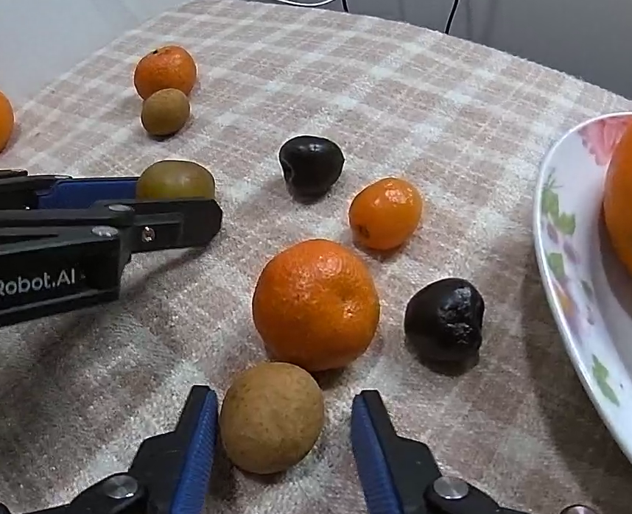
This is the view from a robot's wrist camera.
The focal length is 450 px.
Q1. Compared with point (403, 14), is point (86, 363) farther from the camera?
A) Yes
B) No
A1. B

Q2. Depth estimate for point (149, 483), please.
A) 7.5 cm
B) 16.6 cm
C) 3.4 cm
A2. A

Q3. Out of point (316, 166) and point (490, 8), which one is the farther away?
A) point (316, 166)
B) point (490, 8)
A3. B

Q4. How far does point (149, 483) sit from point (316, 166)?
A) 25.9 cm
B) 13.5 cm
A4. B

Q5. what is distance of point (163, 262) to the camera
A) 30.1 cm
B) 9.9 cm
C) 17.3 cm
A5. C

